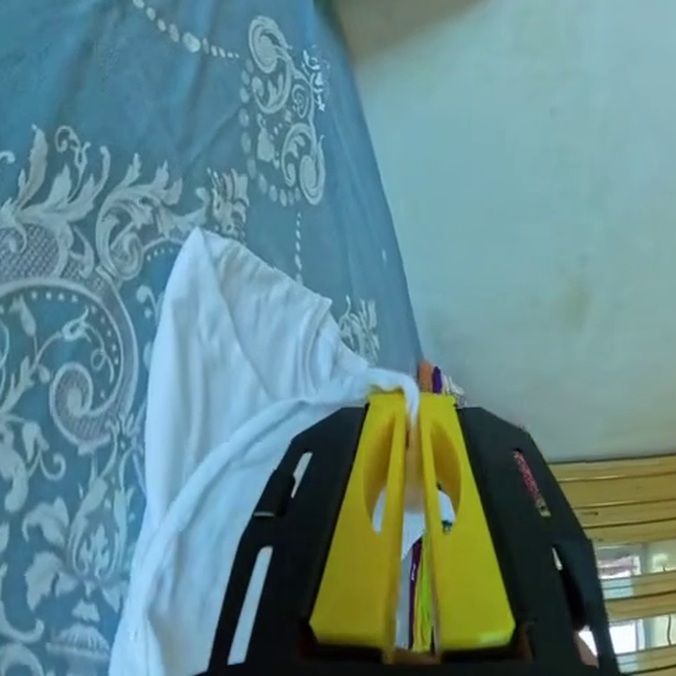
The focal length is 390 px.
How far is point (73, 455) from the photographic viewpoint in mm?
187

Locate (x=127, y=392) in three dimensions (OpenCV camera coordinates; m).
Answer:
(-0.137, 0.030, 0.234)

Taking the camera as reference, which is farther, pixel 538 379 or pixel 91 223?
pixel 538 379

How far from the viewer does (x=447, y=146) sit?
84.4 cm

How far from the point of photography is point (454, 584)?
5.9 centimetres

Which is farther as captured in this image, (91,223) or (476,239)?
(476,239)

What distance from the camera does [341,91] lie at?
675 mm

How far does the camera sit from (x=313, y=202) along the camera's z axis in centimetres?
55.3

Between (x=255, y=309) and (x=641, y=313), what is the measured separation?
128.6cm

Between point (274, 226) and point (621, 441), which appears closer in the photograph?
point (274, 226)

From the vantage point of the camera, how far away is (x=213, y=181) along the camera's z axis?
1.120 ft

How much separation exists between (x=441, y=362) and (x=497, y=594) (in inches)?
56.32

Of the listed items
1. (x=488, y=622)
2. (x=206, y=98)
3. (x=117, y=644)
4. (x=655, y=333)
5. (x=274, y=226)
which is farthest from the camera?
(x=655, y=333)

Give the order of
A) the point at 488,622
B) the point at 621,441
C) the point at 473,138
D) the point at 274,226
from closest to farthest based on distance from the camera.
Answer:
the point at 488,622 < the point at 274,226 < the point at 473,138 < the point at 621,441

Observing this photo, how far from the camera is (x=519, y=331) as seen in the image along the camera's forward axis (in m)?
1.257

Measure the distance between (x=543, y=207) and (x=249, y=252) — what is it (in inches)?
33.18

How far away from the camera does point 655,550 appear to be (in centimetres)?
139.1

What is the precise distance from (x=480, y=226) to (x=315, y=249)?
619 mm

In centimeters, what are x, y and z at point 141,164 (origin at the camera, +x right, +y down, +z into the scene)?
(-14.5, -12.8, 25.8)

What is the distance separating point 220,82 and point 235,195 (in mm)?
119

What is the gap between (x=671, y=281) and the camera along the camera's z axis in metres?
0.934

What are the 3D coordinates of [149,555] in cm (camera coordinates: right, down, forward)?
(-12.7, 13.0, 21.1)

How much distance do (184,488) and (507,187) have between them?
3.122 ft
